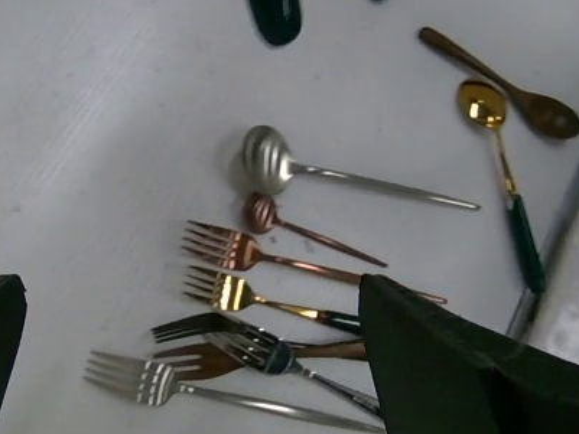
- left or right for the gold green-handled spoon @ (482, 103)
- Going by the photo, right.
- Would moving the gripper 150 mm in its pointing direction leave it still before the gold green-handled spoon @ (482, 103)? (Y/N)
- Y.
